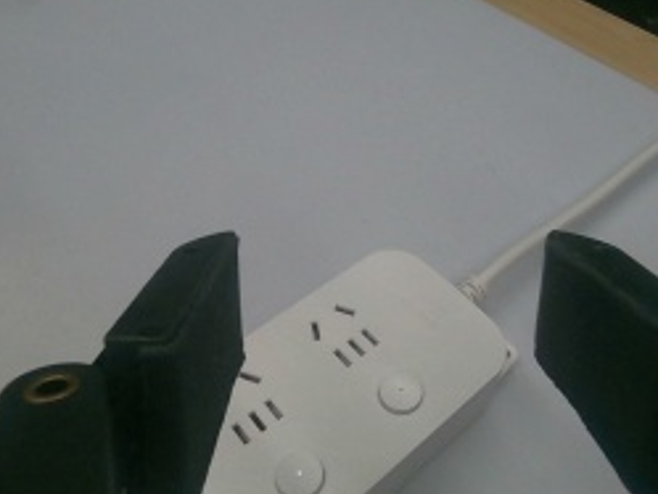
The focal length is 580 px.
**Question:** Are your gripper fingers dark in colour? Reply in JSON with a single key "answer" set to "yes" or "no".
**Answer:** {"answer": "yes"}

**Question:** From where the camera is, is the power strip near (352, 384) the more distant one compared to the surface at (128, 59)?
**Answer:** No

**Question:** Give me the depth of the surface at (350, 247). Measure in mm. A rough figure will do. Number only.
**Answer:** 272

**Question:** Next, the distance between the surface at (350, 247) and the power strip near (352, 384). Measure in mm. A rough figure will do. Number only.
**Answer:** 92

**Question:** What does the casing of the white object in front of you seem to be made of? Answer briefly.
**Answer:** White plastic

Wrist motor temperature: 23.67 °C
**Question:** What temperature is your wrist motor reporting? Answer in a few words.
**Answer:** 23.67 °C

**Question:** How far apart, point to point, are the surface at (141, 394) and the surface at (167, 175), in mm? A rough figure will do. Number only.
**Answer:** 247

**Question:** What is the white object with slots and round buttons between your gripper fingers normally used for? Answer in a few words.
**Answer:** Plugging in electrical devices

